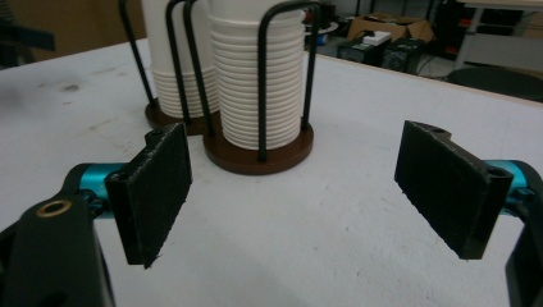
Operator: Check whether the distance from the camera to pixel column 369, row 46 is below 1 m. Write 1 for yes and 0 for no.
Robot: 0
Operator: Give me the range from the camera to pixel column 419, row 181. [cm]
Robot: 9.5 cm
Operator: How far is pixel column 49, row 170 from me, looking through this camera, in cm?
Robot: 24.8 cm
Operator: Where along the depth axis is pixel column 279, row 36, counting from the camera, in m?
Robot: 0.198 m
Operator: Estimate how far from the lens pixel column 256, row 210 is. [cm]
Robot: 20.6 cm
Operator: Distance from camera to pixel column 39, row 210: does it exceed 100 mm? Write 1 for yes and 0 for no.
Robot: 0
